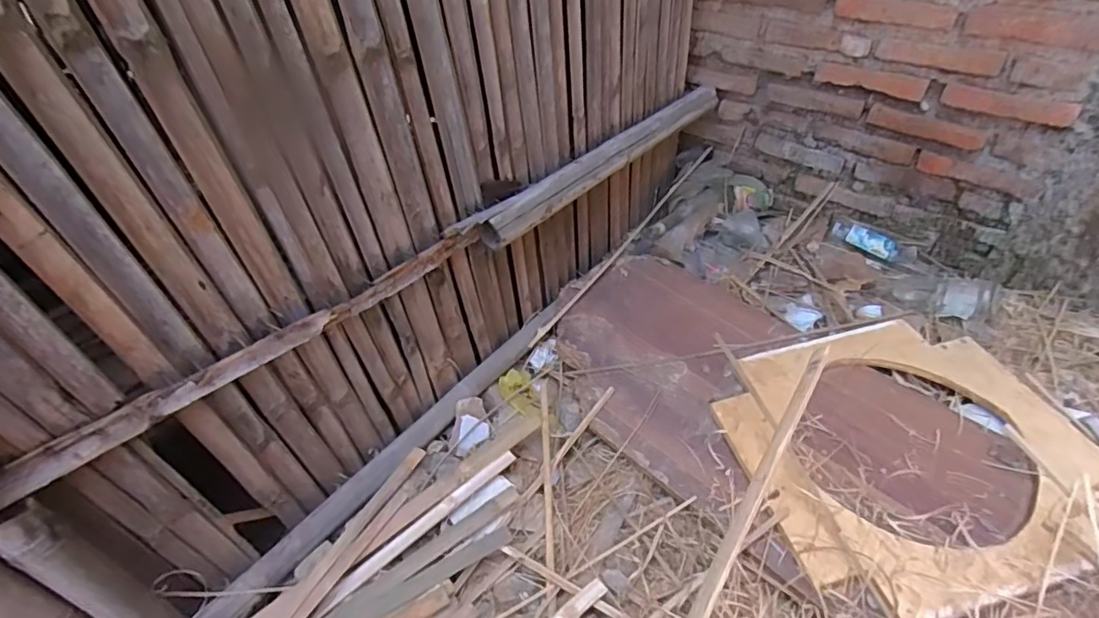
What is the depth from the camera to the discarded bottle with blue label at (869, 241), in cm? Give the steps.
Edges: (833, 225), (899, 254)
Actual size across the line of sight ≈ 16.2 cm
Size in pixels = √((899 - 833)² + (254 - 225)²) = 72 px
Focal length ≈ 560 px
Distance = focal length × actual size / size in pixels = 560 × 16.2 / 72 = 126.0 cm
